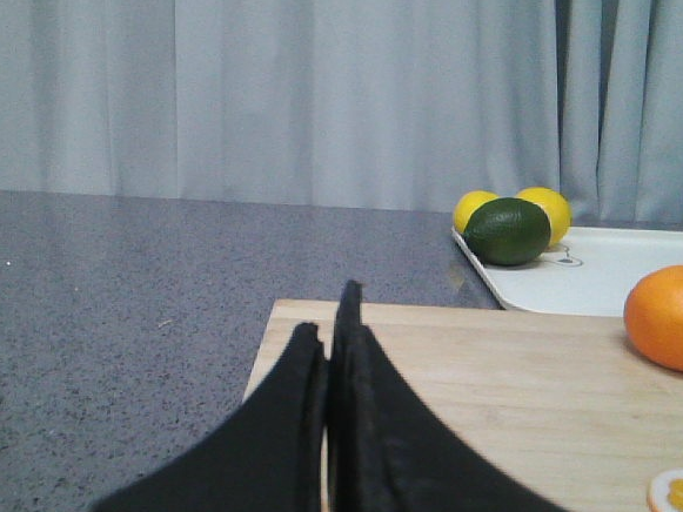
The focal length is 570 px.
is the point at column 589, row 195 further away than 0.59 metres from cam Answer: Yes.
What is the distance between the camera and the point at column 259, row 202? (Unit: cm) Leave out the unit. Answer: 79.9
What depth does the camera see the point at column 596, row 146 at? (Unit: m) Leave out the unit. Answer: 0.779
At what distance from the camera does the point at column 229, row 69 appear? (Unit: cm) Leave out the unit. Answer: 73.5
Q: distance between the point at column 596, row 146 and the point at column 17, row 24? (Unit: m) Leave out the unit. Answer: 0.767
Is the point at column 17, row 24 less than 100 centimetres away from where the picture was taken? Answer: Yes.
